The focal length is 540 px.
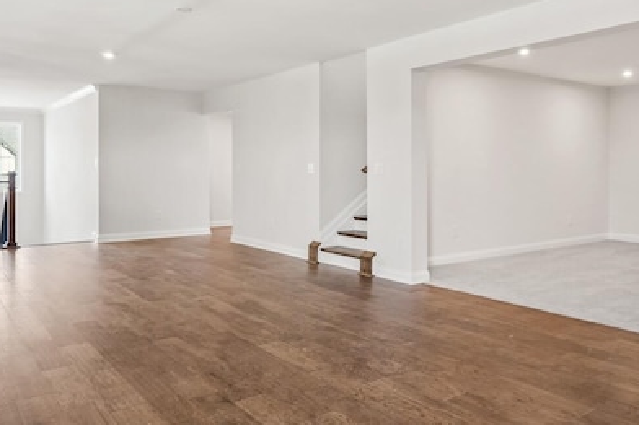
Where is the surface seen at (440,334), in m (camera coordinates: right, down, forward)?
(0.88, 0.87, 3.91)

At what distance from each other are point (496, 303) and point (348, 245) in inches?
92.6

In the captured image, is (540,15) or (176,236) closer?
(540,15)

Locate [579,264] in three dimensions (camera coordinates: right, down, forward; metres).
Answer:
(3.16, 0.63, 6.47)

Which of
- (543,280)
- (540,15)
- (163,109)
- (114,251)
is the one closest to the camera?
(540,15)

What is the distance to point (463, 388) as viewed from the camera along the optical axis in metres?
2.96

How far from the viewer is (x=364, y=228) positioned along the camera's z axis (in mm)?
7002

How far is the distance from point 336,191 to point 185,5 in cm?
329

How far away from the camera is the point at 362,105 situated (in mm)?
7398

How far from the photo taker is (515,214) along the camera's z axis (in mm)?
7241

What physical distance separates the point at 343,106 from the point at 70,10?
11.4ft

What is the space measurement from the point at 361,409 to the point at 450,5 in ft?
10.5

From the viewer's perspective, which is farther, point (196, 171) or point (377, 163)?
point (196, 171)

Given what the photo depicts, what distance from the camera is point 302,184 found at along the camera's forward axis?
24.1ft

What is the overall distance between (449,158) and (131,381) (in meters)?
4.57

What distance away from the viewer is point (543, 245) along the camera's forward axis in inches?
298

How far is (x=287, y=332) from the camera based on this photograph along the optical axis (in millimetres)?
4011

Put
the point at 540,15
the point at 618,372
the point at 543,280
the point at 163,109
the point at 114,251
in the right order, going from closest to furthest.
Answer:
the point at 618,372 < the point at 540,15 < the point at 543,280 < the point at 114,251 < the point at 163,109

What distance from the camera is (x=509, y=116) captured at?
7116 mm

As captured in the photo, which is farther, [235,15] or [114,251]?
[114,251]

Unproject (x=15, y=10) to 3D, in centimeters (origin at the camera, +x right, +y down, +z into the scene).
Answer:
(-258, -173, 472)

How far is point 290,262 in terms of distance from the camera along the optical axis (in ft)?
22.9

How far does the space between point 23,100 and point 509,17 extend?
9689mm
